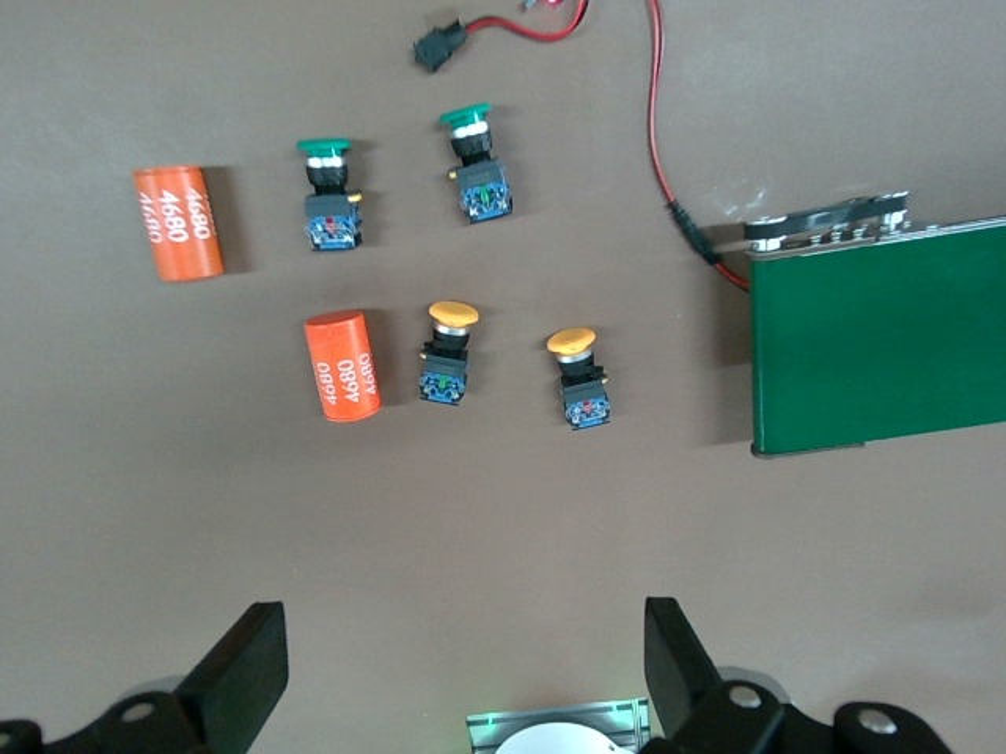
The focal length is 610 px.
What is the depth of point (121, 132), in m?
0.451
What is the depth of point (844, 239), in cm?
42.3
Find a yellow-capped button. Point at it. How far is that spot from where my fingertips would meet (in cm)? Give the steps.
Where the fingertips would meet: pixel (469, 614), depth ≈ 16.4 cm
Yellow-capped button: pixel (571, 341), depth ≈ 48.1 cm
Forward = object depth − fingertip depth = 48.1 − 16.4 = 31.7 cm
Right of the fingertips ≈ 6.0 cm
Down from the fingertips ≈ -9.6 cm
Straight-line distance = √(forward² + right² + down²) = √(31.7² + 6.0² + (-9.6)²) = 33.7 cm
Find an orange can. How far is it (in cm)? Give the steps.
Pixel: (173, 195)
Edge pixels: (166, 168), (192, 278)
Span in the image = √((192 − 166)² + (278 − 168)²) = 113 px
True span ≈ 7.8 cm
Depth = focal length × true span ÷ span in the image = 610 × 7.8 ÷ 113 = 42.1 cm
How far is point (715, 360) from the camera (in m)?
0.511
